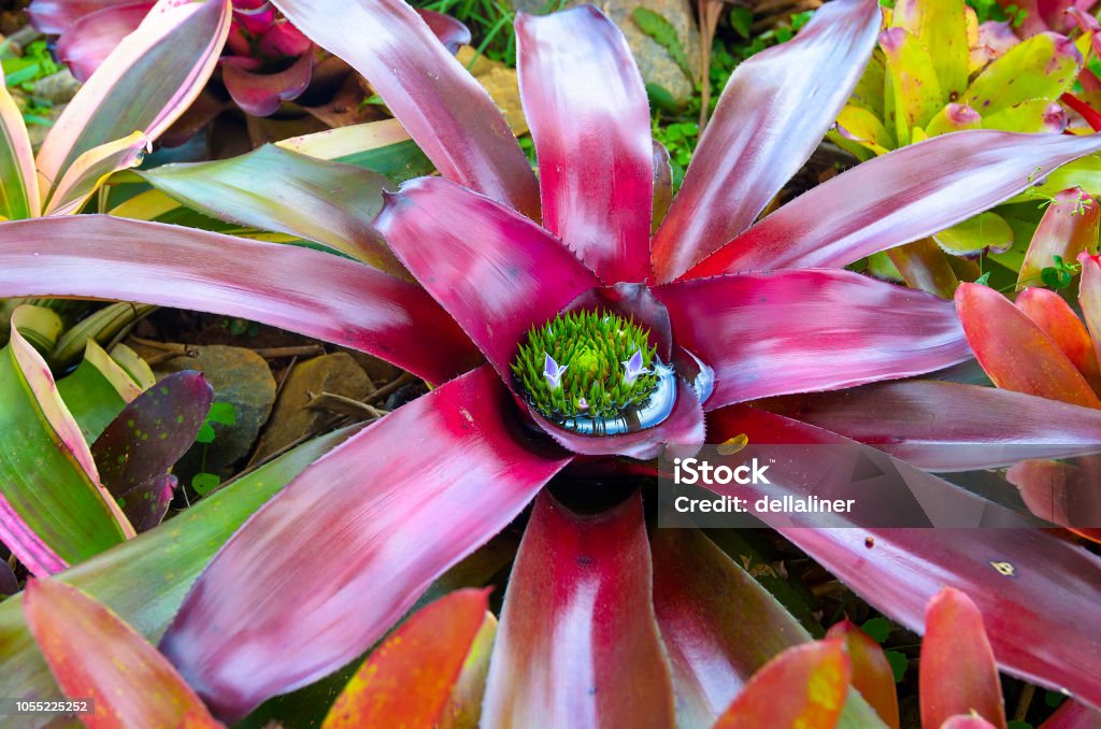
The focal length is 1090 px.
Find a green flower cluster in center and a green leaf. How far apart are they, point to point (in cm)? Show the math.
Green flower cluster in center: at (586, 366), depth ≈ 52.5 cm
Green leaf: at (287, 197), depth ≈ 61.4 cm
Offset across the image ≈ 19.0 cm
Depth offset = 61.4 - 52.5 = 8.9 cm
Straight-line distance = sqrt(offset across the image^2 + depth offset^2) = sqrt(19.0^2 + 8.9^2) = 21.0 cm
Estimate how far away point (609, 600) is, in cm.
47.0
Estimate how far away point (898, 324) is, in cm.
52.6
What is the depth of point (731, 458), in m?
0.518
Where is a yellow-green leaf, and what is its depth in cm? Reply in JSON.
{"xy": [1026, 74], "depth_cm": 76.9}
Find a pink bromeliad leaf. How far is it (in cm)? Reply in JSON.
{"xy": [809, 330], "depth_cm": 52.9}
